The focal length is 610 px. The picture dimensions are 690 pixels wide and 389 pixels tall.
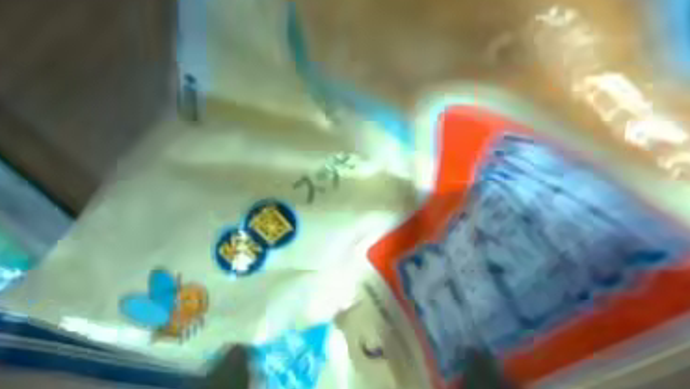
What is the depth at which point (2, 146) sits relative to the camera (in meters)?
0.213

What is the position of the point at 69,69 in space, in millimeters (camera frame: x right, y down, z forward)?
(-80, -36, 174)

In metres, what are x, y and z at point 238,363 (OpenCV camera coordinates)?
(-0.015, 0.024, 0.087)

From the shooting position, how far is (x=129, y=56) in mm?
162

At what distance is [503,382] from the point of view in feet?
0.259

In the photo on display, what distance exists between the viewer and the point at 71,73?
6.85 inches

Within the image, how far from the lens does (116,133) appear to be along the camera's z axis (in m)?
0.188

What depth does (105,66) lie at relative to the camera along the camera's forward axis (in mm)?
168

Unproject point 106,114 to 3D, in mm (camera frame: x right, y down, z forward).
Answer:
(-72, -24, 183)

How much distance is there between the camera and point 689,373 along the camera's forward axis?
0.189m

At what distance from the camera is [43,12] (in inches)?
6.29

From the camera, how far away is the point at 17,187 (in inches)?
8.47
